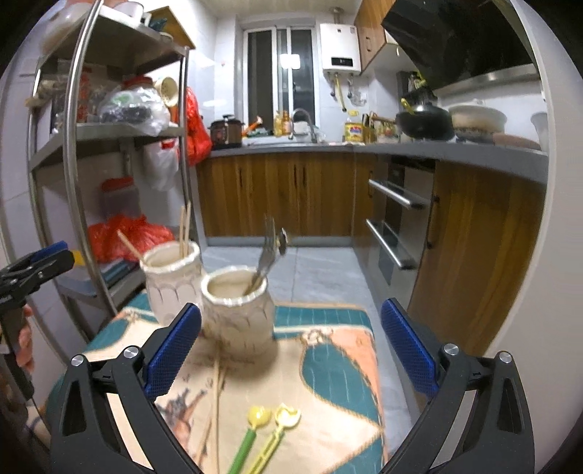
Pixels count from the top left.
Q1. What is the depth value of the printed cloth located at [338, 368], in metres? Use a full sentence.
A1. Measured from the camera, the printed cloth located at [338, 368] is 0.244 m away.

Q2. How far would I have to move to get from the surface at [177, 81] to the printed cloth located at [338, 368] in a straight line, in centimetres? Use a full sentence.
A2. The surface at [177, 81] and the printed cloth located at [338, 368] sit about 158.5 cm from each other.

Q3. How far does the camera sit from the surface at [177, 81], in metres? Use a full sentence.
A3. In camera coordinates, the surface at [177, 81] has a depth of 1.001 m.

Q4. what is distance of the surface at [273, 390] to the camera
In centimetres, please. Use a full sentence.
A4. The distance from the camera to the surface at [273, 390] is 21.9 cm.

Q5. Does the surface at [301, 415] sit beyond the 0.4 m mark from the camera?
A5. nope

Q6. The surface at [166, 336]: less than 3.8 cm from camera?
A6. nope

